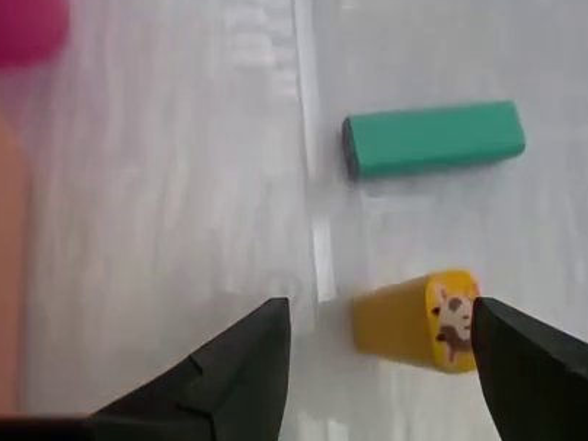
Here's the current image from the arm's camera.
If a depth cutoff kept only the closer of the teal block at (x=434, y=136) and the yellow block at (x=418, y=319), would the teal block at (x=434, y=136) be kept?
No
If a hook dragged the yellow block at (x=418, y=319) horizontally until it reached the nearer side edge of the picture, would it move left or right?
Right
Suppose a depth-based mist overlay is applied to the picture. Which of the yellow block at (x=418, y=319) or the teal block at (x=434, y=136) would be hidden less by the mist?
The yellow block
